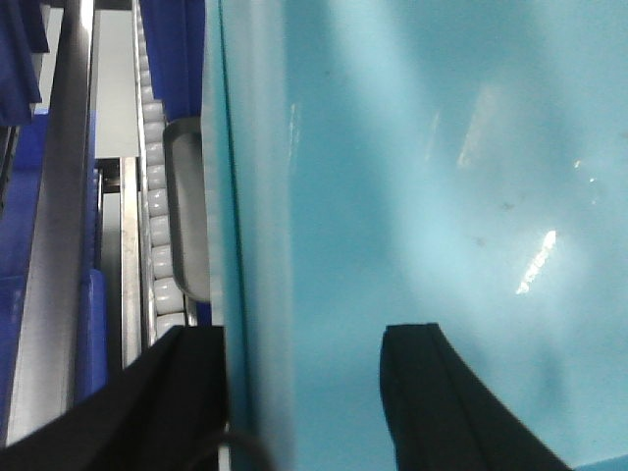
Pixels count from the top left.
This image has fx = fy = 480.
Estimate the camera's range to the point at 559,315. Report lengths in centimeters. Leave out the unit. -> 20.5
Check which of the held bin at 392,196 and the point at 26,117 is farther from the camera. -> point at 26,117
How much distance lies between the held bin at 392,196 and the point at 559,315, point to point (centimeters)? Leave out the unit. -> 8.5
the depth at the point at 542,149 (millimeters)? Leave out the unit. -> 214
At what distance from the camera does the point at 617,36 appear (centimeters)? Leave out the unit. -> 21.1
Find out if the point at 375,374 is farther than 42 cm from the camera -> No
